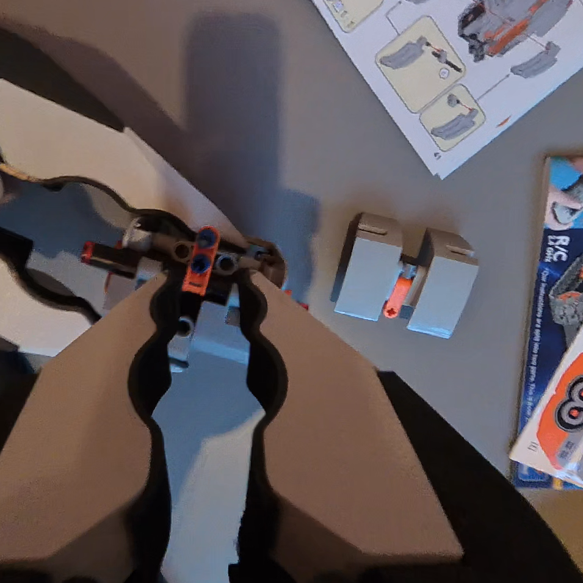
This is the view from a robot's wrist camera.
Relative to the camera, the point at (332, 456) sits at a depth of 78 millimeters.
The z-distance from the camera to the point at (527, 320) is 297 millimeters.
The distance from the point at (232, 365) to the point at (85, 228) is 113 millimeters.
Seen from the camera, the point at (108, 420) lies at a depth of 79 millimeters.
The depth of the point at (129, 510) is 65 millimeters.
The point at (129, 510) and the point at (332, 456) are 32 millimeters apart.
